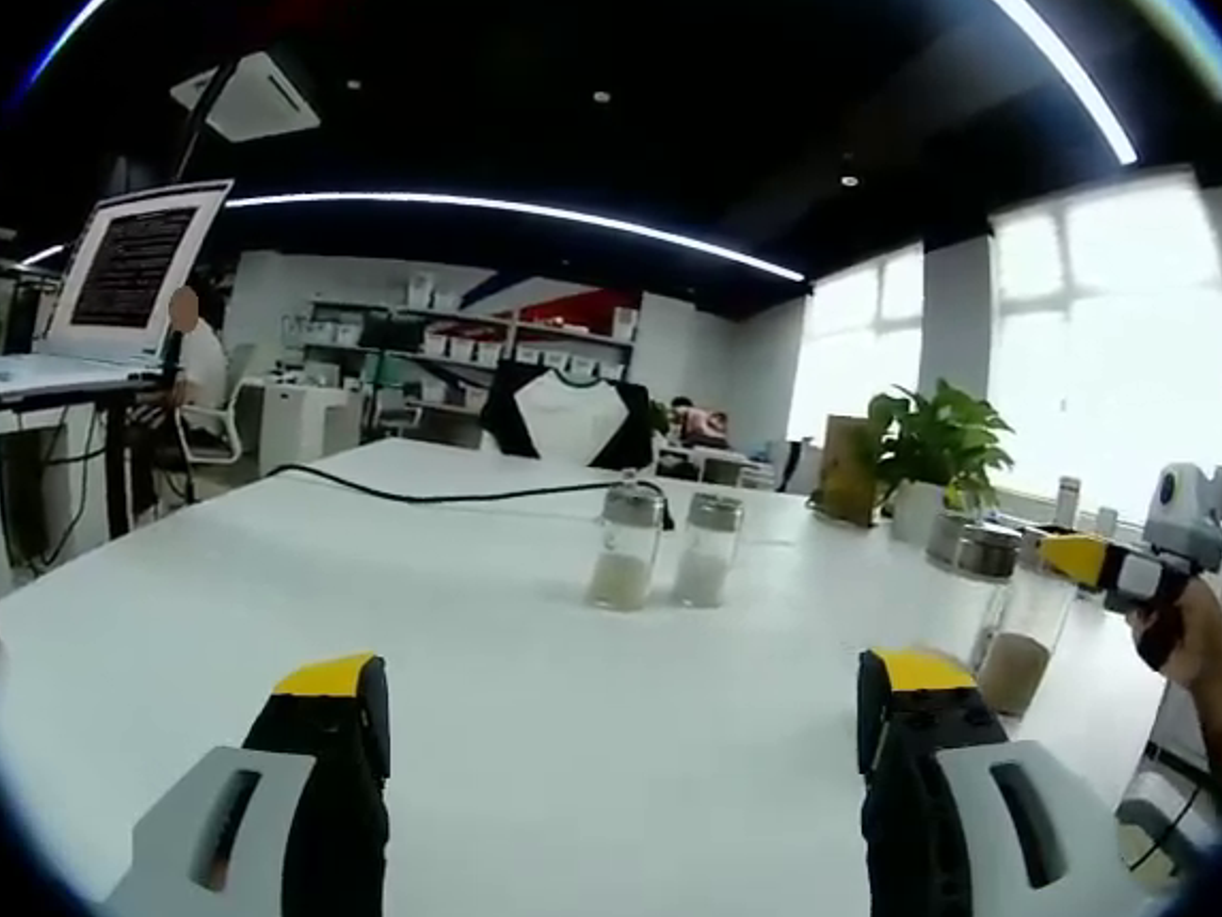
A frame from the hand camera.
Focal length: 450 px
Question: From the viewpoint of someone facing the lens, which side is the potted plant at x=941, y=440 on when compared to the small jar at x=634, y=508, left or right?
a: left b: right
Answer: a

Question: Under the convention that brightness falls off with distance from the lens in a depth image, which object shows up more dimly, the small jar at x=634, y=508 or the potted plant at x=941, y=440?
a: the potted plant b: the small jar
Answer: a

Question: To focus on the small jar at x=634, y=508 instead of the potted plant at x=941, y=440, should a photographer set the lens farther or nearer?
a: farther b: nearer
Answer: b

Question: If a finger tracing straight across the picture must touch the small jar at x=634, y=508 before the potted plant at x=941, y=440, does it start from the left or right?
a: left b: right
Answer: a

